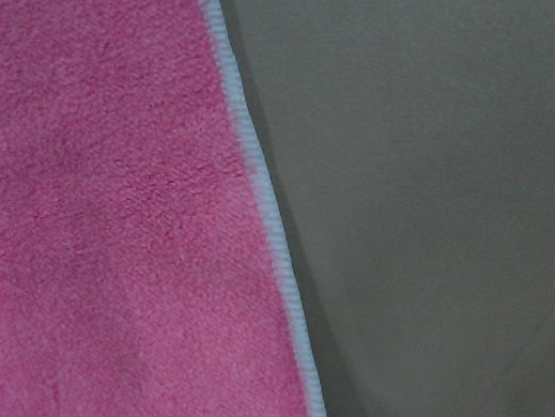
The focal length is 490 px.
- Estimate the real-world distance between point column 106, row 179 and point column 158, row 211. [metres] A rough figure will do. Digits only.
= 0.02
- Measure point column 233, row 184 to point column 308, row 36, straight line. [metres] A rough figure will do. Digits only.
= 0.05
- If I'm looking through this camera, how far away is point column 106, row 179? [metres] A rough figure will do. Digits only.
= 0.17
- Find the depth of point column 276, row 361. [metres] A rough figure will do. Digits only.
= 0.17
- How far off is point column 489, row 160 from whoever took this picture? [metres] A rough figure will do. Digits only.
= 0.15
